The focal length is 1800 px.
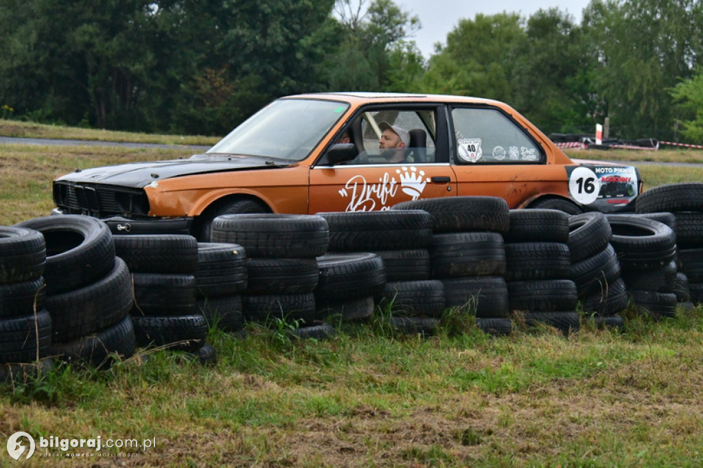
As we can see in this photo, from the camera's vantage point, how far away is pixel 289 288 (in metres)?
10.8

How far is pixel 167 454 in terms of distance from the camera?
23.2 ft

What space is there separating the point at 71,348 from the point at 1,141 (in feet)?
115

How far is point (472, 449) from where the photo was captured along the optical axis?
24.7 feet

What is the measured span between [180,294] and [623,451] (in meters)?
3.02

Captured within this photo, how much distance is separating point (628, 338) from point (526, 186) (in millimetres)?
3698

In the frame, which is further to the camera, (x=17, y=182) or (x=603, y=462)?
(x=17, y=182)

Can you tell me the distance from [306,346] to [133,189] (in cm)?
373

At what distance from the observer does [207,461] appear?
6.98 metres

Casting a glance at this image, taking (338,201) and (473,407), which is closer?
(473,407)

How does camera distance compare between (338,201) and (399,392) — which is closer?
(399,392)

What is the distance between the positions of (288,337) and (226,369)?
95 cm

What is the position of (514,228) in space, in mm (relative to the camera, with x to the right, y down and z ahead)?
(1174, -42, 12930)

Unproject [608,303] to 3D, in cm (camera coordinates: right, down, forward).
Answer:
(194, 52, 1352)

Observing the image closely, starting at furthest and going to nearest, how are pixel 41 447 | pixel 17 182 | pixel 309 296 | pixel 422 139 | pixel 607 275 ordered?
1. pixel 17 182
2. pixel 422 139
3. pixel 607 275
4. pixel 309 296
5. pixel 41 447

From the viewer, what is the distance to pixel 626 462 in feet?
24.2

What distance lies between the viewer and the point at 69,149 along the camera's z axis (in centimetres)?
3737

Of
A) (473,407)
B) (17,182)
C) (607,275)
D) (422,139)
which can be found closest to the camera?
(473,407)

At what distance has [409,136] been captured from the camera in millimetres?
16141

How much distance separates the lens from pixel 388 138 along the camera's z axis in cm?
1595

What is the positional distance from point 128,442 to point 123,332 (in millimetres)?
1808

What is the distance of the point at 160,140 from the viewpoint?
51.7m

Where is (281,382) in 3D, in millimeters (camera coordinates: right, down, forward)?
(-369, 779, 9406)
